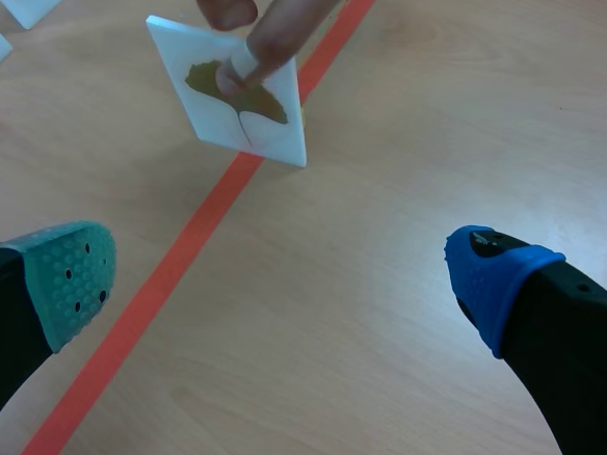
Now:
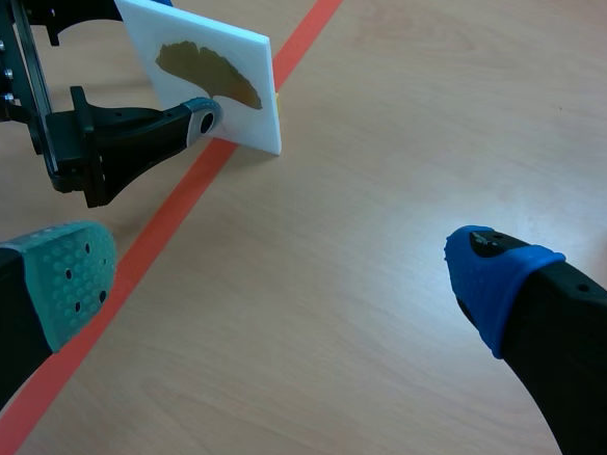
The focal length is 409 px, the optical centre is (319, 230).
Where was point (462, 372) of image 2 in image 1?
[492, 383]
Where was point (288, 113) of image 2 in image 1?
[313, 126]
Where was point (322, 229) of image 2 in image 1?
[348, 239]
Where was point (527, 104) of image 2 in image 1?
[554, 110]
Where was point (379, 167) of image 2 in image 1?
[404, 177]
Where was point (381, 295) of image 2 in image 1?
[408, 305]
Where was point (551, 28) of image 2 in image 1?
[577, 33]
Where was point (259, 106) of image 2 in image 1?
[285, 120]
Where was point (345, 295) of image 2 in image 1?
[372, 305]
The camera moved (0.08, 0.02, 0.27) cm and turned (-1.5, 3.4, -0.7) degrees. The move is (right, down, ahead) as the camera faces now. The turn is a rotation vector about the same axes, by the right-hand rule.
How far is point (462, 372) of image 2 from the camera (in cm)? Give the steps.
In image 1: (492, 383)
Lens distortion: small
Corrected for the turn = (492, 383) rotated by (1.5, -3.4, 0.7) degrees = (461, 370)
Parallax in y = 370 - 372 = -2 px, too small to triangulate
Depth ≈ 23.7 cm
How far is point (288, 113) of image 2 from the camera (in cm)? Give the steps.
In image 1: (313, 126)
Lens distortion: small
Corrected for the turn = (313, 126) rotated by (1.5, -3.4, 0.7) degrees = (290, 114)
Parallax in x = 290 - 288 = 2 px, too small to triangulate
Depth ≈ 31.2 cm
